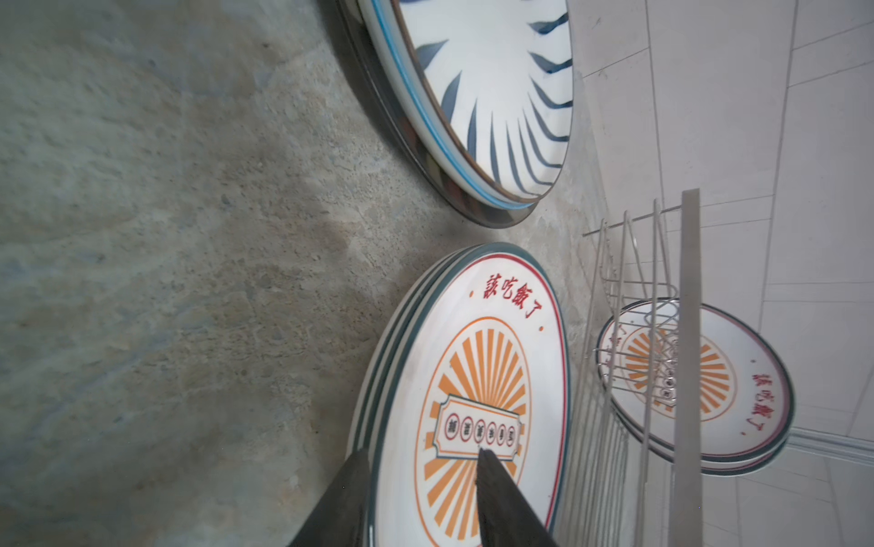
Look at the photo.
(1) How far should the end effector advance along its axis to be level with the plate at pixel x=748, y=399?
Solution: 180 mm ahead.
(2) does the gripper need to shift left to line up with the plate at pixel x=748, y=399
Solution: no
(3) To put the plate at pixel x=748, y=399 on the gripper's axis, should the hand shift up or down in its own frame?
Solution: Shift down.
